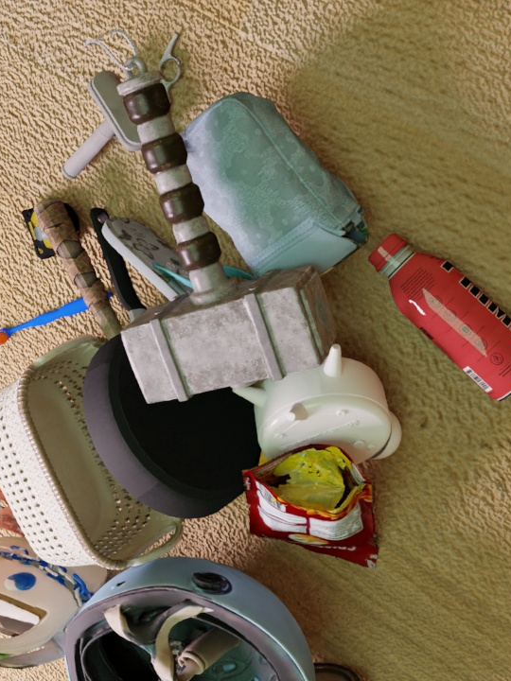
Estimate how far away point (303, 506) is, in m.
0.829
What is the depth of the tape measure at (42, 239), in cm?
97.9
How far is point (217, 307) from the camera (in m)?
0.712
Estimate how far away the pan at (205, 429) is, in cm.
88.9
